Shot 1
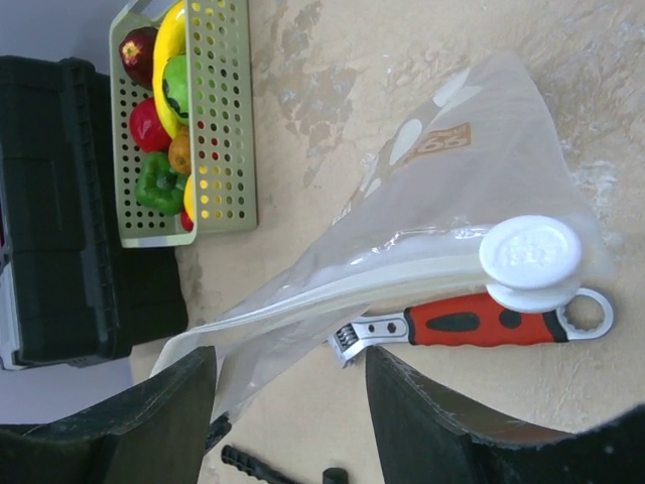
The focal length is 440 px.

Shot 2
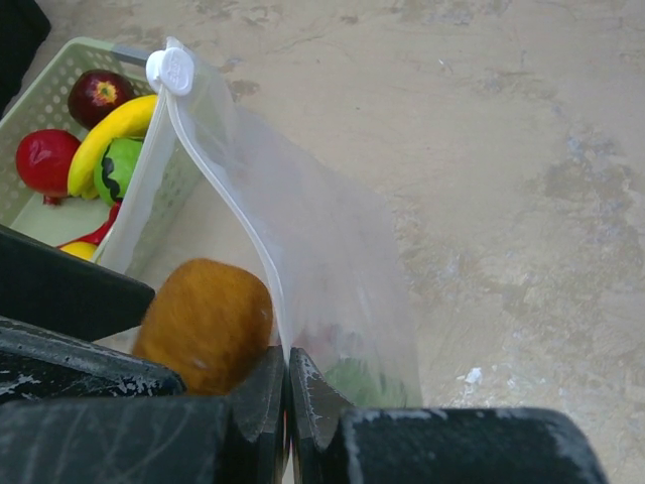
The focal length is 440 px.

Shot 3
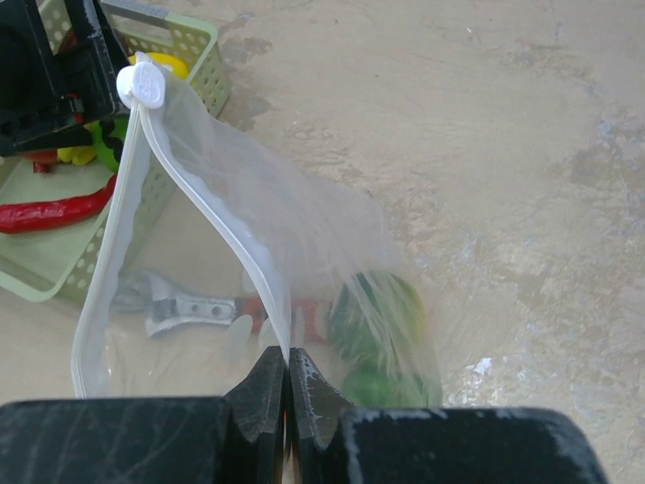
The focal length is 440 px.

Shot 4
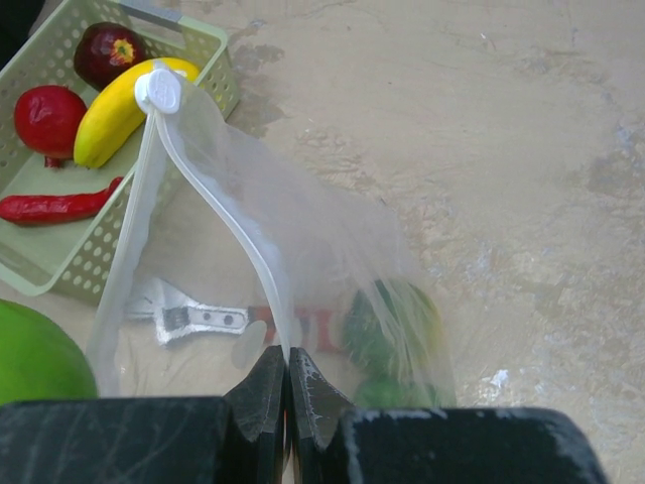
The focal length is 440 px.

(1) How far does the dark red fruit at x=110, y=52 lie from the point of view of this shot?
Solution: about 17 in
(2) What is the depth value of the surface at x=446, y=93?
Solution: about 18 in
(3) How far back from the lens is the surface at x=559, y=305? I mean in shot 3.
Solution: about 15 in
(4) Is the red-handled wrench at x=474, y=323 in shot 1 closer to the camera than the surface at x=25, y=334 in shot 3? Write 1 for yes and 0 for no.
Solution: 1
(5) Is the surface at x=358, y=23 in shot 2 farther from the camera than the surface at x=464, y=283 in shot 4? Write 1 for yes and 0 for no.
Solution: 1
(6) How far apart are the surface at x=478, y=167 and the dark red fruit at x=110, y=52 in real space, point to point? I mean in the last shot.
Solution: about 15 in
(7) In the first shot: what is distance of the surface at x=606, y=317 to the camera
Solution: about 10 in
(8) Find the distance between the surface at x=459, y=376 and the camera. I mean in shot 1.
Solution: about 13 in
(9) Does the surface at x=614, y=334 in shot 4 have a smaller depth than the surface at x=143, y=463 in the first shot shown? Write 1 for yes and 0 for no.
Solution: 0
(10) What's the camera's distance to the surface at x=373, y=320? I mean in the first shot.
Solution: about 15 in
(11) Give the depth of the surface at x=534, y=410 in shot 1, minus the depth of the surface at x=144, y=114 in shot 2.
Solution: -7 in
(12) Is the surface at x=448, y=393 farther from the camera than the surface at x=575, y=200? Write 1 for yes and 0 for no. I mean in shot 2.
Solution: 0
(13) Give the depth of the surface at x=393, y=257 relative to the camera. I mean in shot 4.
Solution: about 16 in
